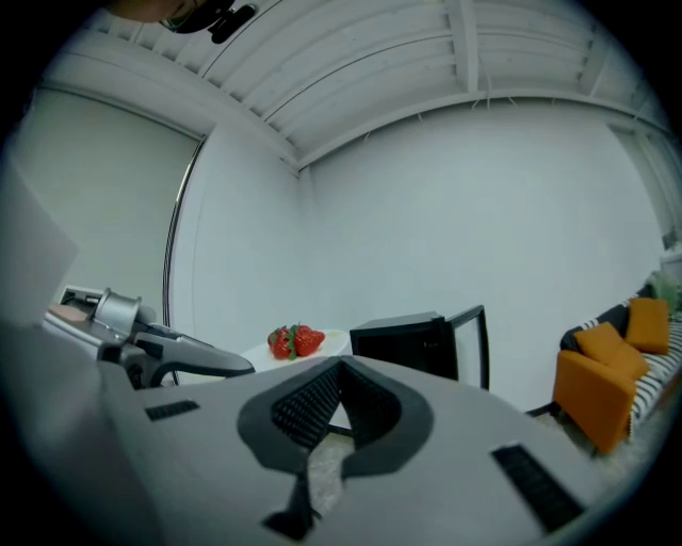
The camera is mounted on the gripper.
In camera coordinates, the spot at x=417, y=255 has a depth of 109.8 cm.
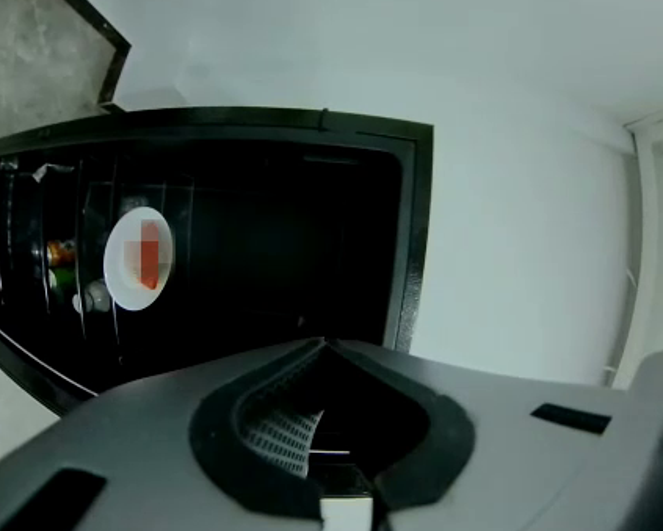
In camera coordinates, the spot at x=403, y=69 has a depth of 62.5 cm.
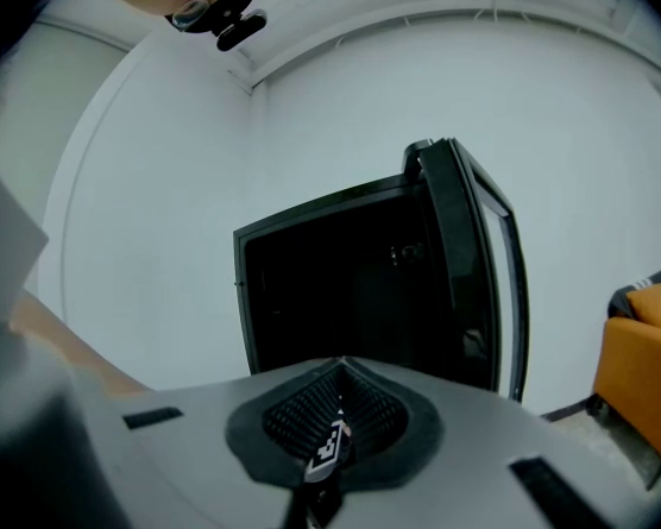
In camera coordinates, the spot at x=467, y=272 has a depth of 14.3 cm.
